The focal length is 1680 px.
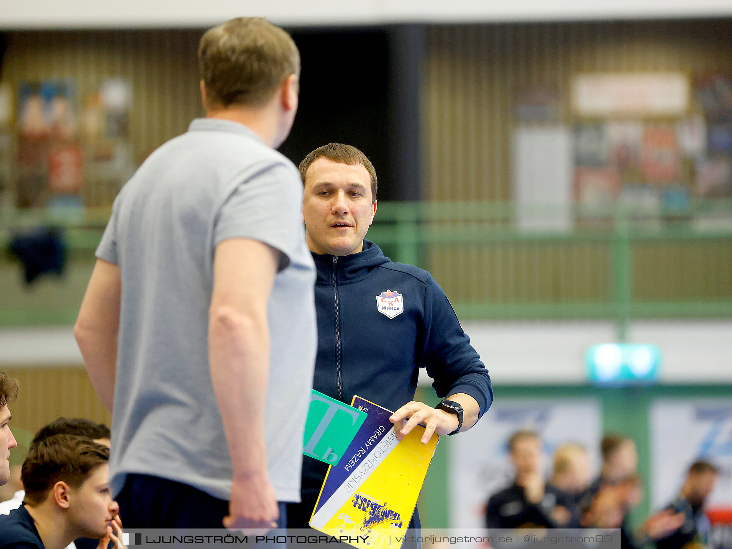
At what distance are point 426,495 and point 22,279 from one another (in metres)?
4.98

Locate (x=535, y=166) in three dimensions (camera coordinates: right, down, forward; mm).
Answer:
(2036, -1291, 20090)

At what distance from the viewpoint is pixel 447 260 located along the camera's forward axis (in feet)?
62.4

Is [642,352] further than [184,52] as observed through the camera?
No

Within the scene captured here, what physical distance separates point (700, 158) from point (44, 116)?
7.85 metres

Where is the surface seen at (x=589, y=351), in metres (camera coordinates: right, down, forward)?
(2.28, 0.78, 17.11)

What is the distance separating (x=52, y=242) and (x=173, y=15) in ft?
9.64

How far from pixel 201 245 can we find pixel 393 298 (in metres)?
1.52

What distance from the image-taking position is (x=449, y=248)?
18.8m

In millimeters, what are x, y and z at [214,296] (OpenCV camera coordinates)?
(-272, 40, 3018)

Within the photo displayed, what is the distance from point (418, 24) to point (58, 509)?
1386cm

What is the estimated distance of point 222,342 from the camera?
299 centimetres

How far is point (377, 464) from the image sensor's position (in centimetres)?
434

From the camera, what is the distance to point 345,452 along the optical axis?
170 inches

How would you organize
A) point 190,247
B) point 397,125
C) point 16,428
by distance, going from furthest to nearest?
point 397,125 > point 16,428 > point 190,247

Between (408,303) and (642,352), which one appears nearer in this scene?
(408,303)

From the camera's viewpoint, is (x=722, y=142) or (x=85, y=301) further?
(x=722, y=142)

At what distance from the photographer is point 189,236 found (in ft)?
10.4

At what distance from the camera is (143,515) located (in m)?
3.31

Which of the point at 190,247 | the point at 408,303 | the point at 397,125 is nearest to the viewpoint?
the point at 190,247

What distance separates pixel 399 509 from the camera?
4332mm

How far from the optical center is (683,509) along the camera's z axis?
1368cm

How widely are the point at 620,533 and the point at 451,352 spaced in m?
4.60
